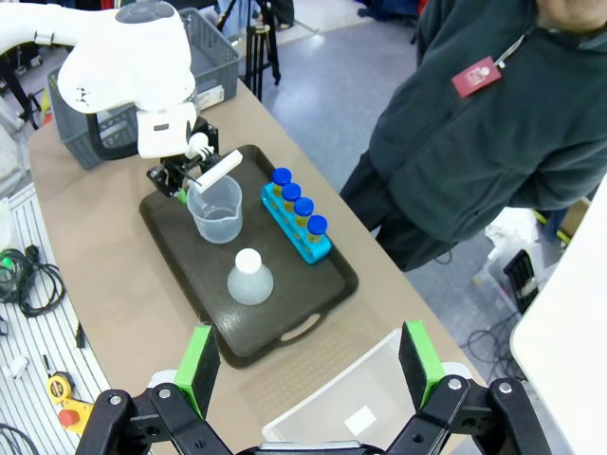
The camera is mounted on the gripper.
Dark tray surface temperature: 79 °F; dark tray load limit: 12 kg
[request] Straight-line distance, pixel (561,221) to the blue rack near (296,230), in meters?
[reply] 2.009
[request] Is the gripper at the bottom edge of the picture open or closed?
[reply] Open
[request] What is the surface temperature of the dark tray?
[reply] 79 °F
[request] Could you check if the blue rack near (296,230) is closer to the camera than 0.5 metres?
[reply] no
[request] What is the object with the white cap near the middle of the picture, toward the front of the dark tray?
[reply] It is a small translucent plastic bottle.
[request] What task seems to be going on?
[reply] A robot handling lab containers
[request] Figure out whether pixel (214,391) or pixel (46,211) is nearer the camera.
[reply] pixel (214,391)
